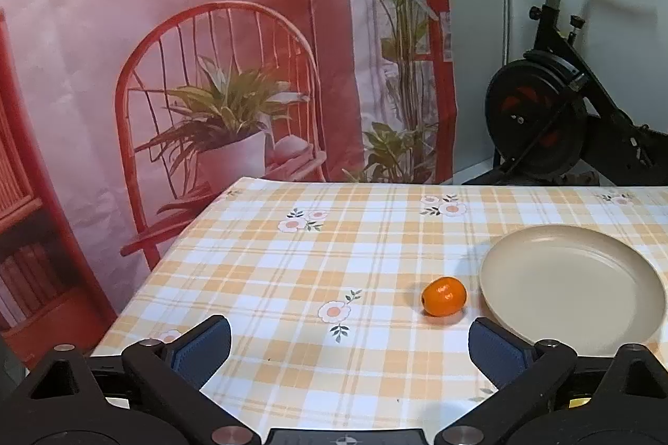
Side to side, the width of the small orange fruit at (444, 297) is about 0.04 meters.
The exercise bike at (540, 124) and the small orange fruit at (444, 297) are 1.24 meters apart.
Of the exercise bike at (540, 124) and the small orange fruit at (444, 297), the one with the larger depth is the exercise bike.
